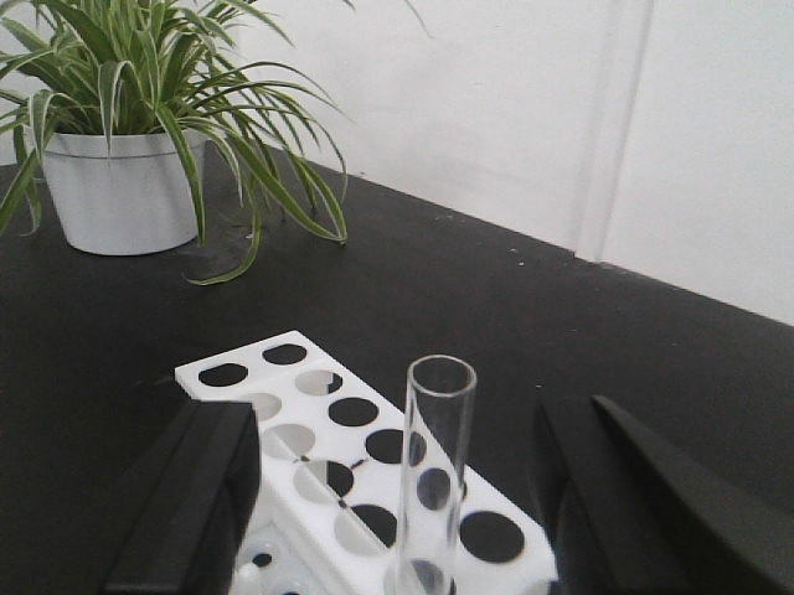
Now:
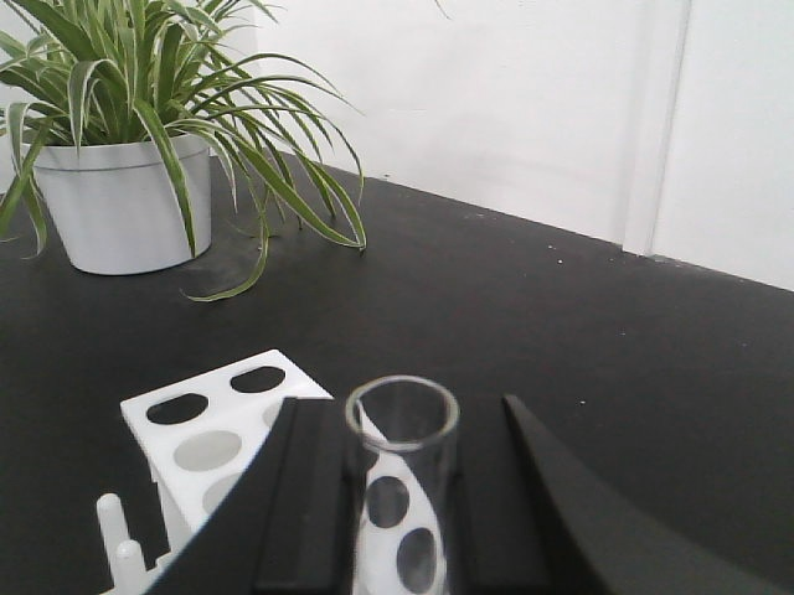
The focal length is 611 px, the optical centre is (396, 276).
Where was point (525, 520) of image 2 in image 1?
on the gripper
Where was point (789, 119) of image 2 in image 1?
[722, 153]
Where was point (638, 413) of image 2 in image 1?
[583, 396]
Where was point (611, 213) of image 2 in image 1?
[567, 223]
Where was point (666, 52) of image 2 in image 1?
[623, 85]
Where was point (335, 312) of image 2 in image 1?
[322, 301]
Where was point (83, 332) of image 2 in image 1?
[90, 308]
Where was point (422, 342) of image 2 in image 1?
[401, 330]
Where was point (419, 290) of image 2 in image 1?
[397, 284]
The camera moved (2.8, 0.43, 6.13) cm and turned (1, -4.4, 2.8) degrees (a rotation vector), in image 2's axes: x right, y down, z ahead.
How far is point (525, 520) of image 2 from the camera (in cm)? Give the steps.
In image 1: it moves with the camera, so can't triangulate
Depth ~ 8.5 cm
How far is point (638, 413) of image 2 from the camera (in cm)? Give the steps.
In image 1: (583, 396)
Lens distortion: small
With the camera's turn undone = (583, 396) rotated by (-1, 4.4, -2.8) degrees = (643, 400)
Disparity in y = 400 - 413 = -13 px
Pixels from centre = 400 - 276 = 124 px
Depth = (focal length * move down - pixels from centre * move ahead) / disparity = (611 * 0.43 - 124 * 6.13) / (-13) = (262.73 - 760.12) / (-13) = -497.39 / (-13) = 38.3 cm
